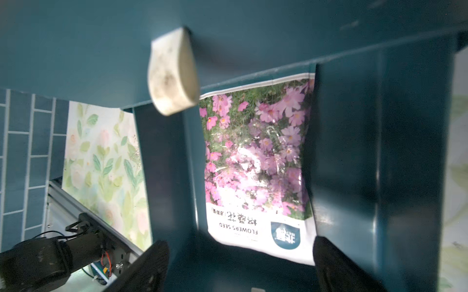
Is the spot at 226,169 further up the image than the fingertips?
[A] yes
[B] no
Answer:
A
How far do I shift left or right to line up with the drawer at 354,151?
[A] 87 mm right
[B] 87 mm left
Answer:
A
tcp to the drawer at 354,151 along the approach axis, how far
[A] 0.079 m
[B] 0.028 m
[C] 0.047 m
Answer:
C
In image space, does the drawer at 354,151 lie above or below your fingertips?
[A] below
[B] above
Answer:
B
